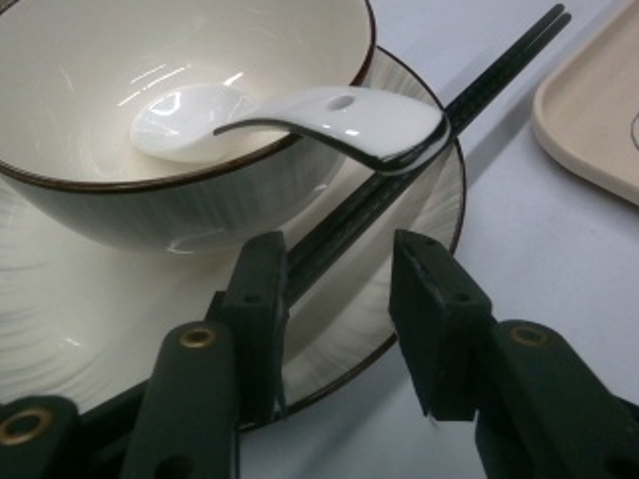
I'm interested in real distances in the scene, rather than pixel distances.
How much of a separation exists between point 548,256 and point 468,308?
0.105 meters

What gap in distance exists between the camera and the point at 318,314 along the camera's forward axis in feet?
0.469

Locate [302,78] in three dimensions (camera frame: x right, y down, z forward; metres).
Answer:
(-0.006, -0.057, 0.153)

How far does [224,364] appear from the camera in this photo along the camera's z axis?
62 millimetres

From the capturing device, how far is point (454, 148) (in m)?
0.149

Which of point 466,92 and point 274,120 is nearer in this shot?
point 274,120

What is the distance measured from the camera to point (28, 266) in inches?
5.96

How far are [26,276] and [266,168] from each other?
0.110m

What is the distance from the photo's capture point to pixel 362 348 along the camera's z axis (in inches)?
4.46

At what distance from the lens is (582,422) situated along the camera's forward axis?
0.055 m

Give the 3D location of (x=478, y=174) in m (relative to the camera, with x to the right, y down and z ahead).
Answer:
(0.065, -0.027, 0.182)

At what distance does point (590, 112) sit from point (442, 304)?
16.9 centimetres

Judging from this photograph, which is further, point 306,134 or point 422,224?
point 422,224

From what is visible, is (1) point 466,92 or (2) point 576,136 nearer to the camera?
(1) point 466,92

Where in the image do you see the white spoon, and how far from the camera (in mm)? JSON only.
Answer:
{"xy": [304, 114], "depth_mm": 88}

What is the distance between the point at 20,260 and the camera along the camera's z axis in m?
0.151

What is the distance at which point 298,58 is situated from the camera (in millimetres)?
153

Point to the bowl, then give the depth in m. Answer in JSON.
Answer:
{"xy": [104, 120], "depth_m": 0.154}

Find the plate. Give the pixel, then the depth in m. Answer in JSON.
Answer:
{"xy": [24, 300], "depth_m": 0.143}

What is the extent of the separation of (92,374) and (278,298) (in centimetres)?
8.9
